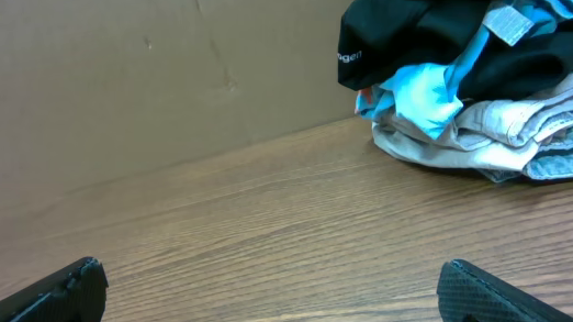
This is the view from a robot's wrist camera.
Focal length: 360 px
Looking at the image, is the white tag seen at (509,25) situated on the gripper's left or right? right
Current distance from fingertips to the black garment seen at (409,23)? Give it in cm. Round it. 33 centimetres
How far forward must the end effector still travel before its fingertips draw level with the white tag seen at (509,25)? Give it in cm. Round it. 30 centimetres
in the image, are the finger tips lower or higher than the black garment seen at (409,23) lower
